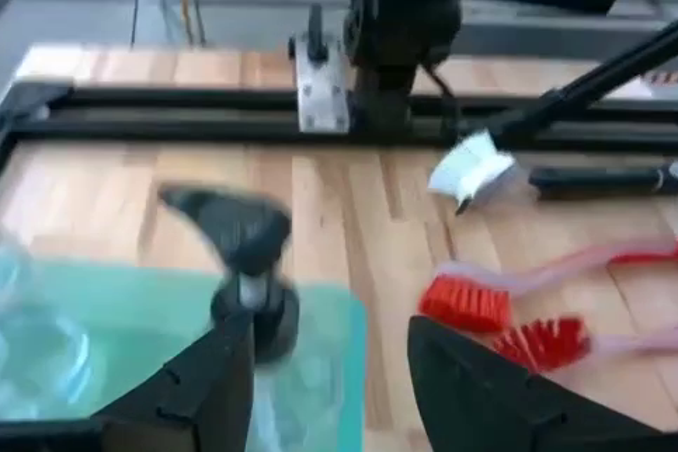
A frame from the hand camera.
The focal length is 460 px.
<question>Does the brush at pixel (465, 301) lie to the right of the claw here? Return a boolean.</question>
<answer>True</answer>
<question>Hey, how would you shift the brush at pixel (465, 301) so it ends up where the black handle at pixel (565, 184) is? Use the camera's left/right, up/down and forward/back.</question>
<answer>Right: 128 mm / up: 98 mm / forward: 93 mm</answer>
